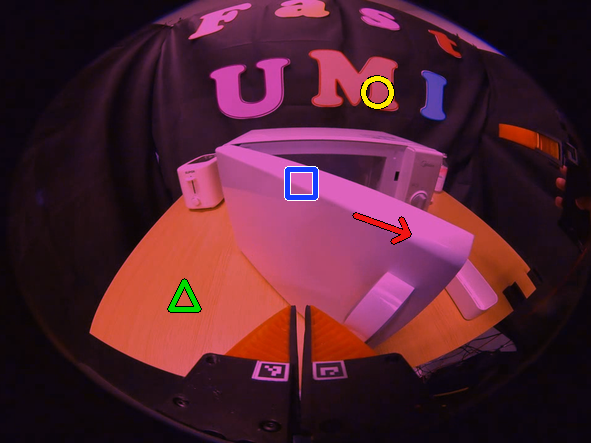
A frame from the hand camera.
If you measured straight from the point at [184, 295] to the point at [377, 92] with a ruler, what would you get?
About 91.3cm, straight-line.
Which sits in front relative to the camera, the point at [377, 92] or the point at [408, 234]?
The point at [408, 234] is closer to the camera.
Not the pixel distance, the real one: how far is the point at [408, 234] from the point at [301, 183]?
8.9cm or so.
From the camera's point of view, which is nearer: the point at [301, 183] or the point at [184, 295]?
It looks like the point at [301, 183] is nearer.
